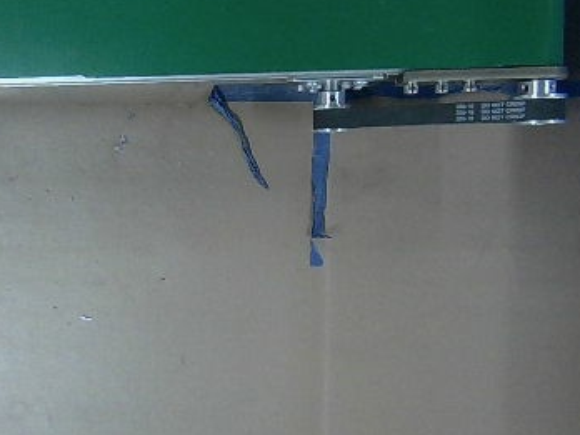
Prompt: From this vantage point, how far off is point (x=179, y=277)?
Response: Roughly 461 mm from the viewpoint.

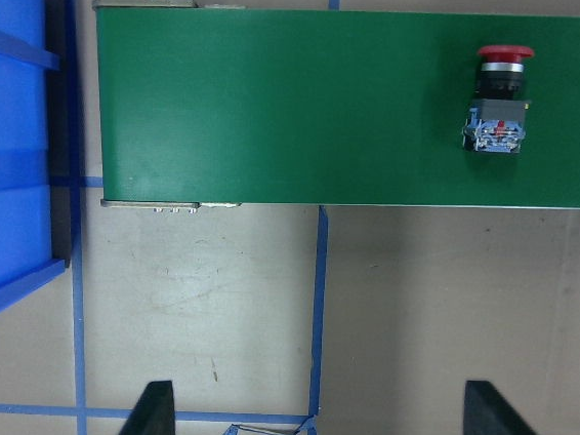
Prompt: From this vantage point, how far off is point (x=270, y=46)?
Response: Roughly 370 mm from the viewpoint.

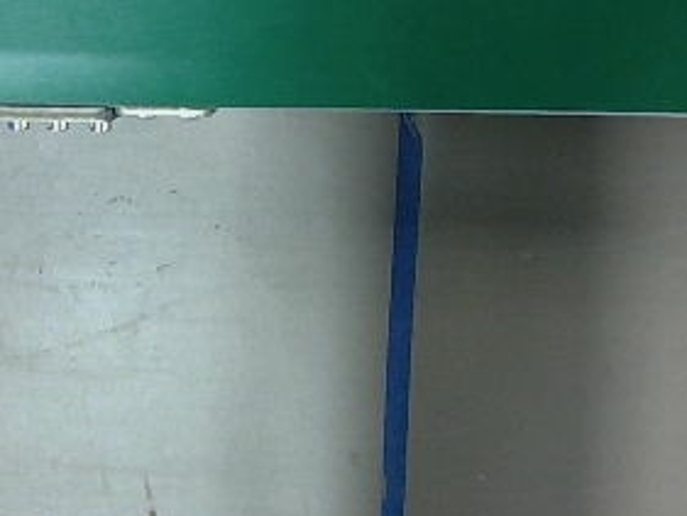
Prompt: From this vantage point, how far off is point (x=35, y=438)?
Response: Roughly 488 mm from the viewpoint.

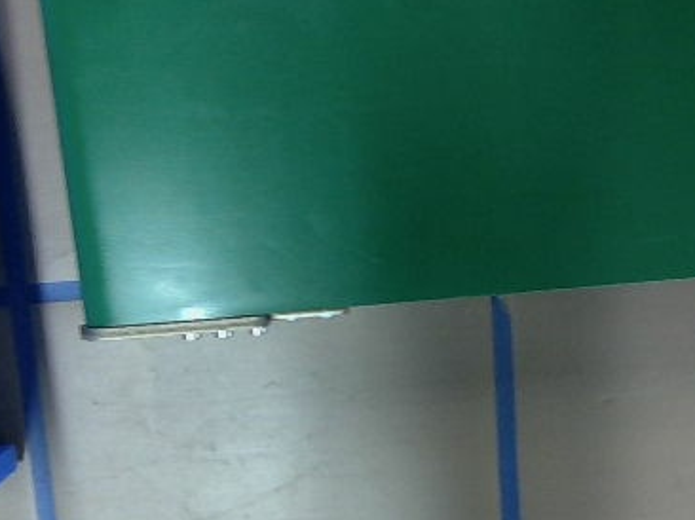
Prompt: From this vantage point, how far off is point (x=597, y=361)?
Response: Roughly 442 mm from the viewpoint.

